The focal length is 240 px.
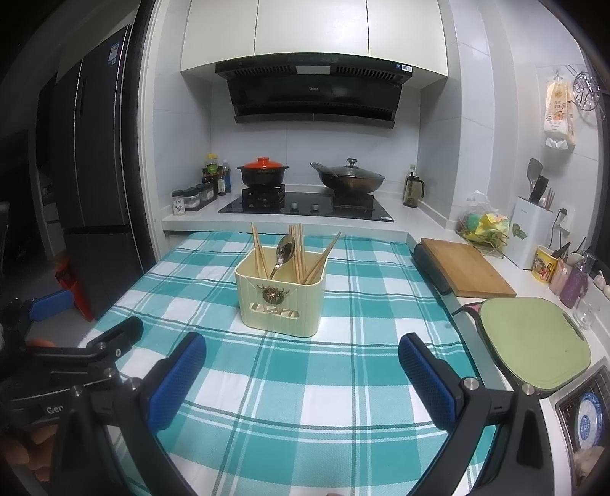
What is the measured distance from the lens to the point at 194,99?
924mm

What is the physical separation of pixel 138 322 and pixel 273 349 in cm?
30.8

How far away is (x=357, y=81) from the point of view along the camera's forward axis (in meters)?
0.847

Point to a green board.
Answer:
(530, 341)

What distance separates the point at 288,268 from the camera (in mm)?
493

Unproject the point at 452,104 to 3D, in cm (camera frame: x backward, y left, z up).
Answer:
(-67.9, -65.8, 69.4)

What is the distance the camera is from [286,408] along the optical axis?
0.996ft

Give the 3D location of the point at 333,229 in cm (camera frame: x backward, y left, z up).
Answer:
(-84.2, -11.7, 12.5)

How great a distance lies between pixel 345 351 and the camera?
406mm

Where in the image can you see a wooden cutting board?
[465,265]

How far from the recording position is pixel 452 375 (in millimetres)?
75

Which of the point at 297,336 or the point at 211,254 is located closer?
the point at 297,336

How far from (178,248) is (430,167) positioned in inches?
48.07

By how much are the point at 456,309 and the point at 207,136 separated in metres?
1.446

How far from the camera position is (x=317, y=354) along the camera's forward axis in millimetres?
402

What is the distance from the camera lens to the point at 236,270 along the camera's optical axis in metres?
0.420

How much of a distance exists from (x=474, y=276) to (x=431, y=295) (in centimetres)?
13.2

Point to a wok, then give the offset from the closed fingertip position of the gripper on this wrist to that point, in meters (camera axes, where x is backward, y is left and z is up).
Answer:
(349,179), offset (-0.790, -0.199, 0.388)

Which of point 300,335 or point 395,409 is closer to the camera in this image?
point 395,409

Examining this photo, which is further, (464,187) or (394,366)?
(464,187)

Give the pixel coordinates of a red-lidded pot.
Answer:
(263,173)
